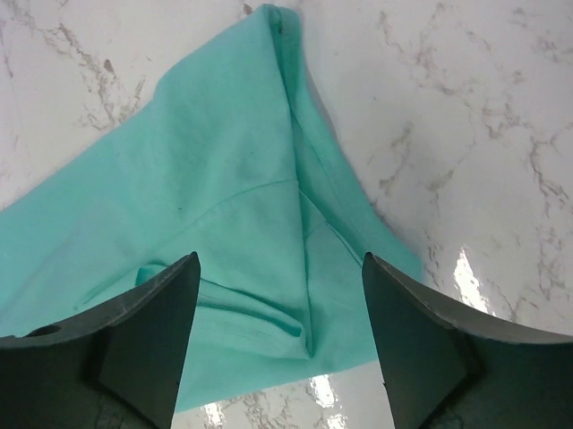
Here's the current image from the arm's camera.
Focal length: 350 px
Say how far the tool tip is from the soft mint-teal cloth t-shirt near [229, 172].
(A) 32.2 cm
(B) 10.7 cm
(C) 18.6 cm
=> B
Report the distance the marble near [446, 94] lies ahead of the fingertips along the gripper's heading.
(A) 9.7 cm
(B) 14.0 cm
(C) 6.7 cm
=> A
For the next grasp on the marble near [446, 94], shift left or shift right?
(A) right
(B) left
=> A
